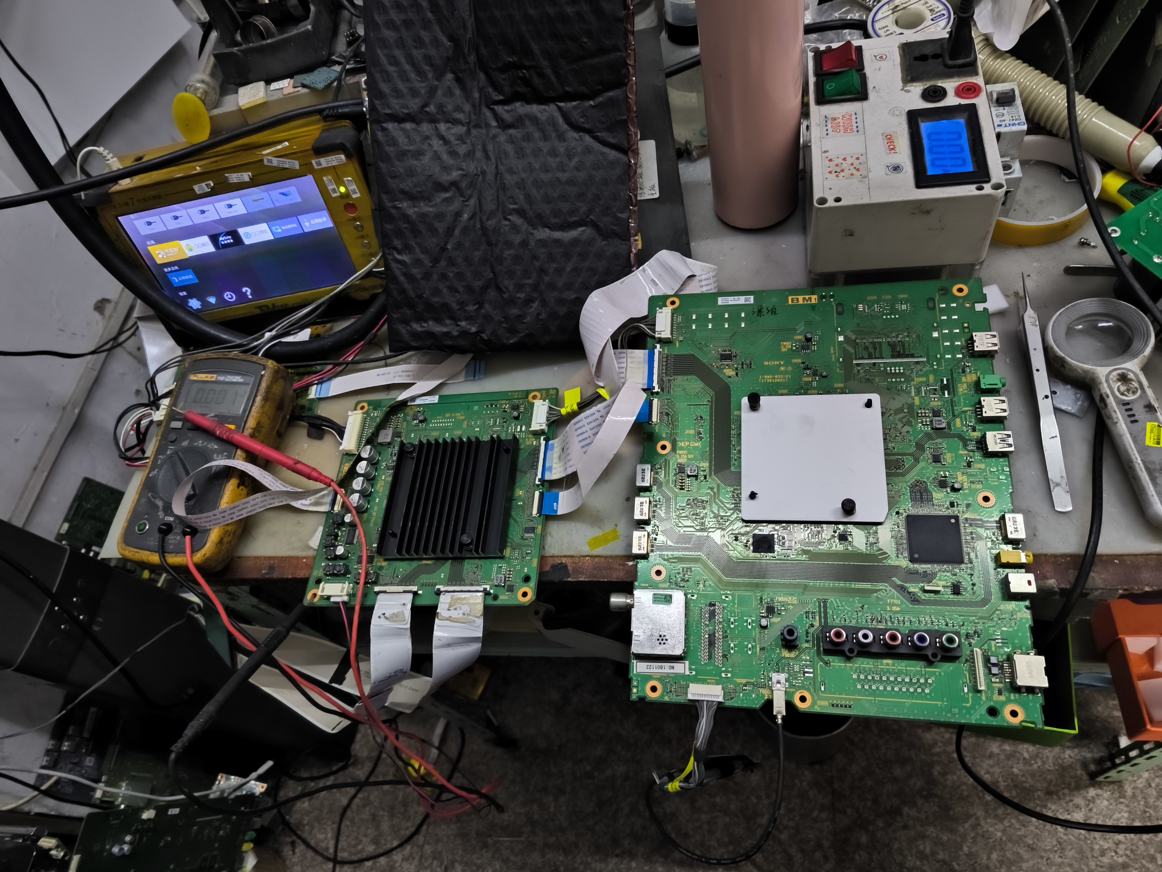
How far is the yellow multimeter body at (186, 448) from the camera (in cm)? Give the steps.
Edges: (244, 353), (156, 565)
True size ~ 17.7 cm
Apparent size = sqrt((244 - 156)**2 + (565 - 353)**2) = 230 px
Focal length ~ 770 px
Depth = focal length * true size / apparent size = 770 * 17.7 / 230 = 59.3 cm
